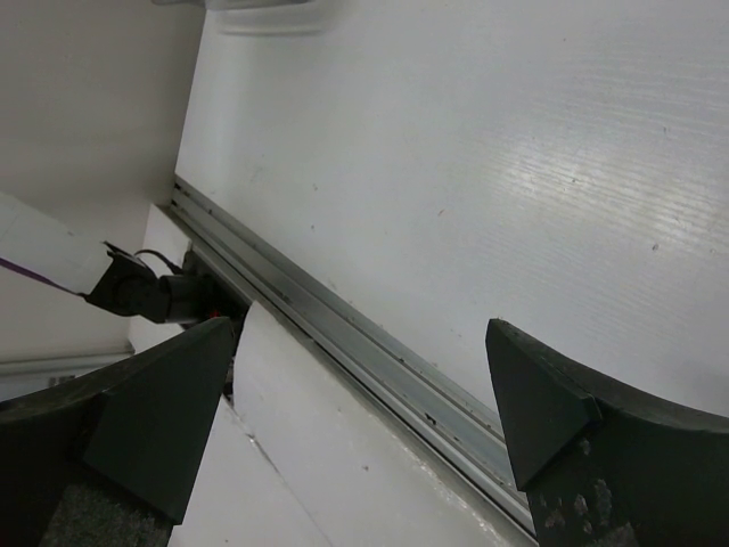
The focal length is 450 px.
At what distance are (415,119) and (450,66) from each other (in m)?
0.047

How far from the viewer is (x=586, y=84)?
0.264m

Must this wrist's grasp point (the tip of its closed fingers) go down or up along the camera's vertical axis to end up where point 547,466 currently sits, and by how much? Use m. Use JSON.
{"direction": "down", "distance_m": 0.024}

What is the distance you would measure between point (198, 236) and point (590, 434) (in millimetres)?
676

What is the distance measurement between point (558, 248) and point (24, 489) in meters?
0.269

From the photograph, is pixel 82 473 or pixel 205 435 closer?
pixel 82 473

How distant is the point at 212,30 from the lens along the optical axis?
0.654m

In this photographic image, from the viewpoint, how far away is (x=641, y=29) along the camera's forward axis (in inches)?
9.58

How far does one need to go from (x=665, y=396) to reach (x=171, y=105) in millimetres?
785

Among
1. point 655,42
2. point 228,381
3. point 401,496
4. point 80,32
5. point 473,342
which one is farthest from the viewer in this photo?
point 80,32

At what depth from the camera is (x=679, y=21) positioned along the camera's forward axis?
9.10 inches

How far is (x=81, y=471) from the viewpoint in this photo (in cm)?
7.4

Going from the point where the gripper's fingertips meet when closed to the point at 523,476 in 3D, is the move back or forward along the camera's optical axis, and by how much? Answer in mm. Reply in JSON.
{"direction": "back", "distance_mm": 37}

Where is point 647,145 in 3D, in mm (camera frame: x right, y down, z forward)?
(148, -68, 240)

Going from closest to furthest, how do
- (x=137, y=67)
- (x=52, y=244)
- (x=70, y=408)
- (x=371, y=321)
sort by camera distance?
(x=70, y=408) → (x=371, y=321) → (x=52, y=244) → (x=137, y=67)

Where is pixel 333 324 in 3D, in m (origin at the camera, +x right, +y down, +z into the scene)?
(-0.040, 0.052, 0.435)

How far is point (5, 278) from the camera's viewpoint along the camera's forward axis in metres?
0.685

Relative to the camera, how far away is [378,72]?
39.3 cm

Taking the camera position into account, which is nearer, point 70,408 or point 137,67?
point 70,408

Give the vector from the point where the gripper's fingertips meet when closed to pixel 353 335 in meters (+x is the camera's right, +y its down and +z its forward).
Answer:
(-0.013, 0.041, 0.263)

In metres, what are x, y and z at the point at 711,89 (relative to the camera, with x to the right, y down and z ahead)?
(0.168, -0.090, 0.220)

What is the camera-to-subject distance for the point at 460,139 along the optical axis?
1.076 ft

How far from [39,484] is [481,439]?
287 mm

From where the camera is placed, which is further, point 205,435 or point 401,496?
point 401,496

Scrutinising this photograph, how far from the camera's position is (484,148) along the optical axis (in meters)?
0.313

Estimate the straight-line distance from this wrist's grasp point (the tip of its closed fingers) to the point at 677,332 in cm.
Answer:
17.9

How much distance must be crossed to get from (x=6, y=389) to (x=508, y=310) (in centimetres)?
82.8
